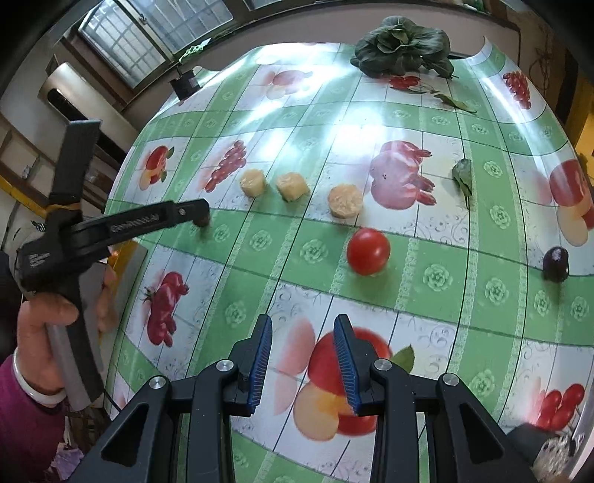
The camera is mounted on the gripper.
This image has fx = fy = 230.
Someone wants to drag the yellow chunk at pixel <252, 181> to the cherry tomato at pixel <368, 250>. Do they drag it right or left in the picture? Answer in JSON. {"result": "right"}
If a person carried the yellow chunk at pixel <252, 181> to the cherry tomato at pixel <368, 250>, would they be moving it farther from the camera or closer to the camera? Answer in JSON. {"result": "closer"}
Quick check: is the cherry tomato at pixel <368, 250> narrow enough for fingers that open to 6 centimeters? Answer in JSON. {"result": true}
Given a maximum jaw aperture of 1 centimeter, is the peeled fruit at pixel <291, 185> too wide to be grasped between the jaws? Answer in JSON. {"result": true}
